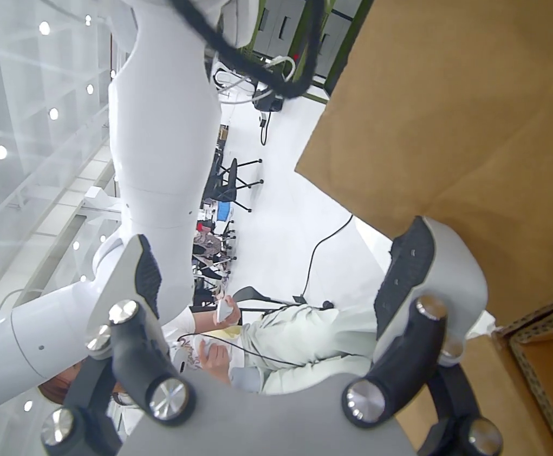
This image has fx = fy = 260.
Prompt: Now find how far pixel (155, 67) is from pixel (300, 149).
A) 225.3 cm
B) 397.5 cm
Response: A

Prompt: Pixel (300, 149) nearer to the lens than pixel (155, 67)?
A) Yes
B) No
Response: B

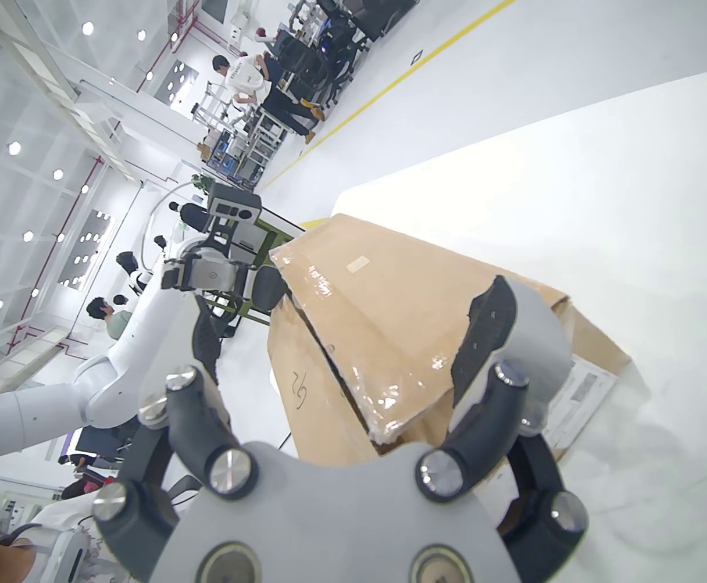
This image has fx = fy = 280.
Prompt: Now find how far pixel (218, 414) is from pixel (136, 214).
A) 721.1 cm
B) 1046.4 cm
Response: A

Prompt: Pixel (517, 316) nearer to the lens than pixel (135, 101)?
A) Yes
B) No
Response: A

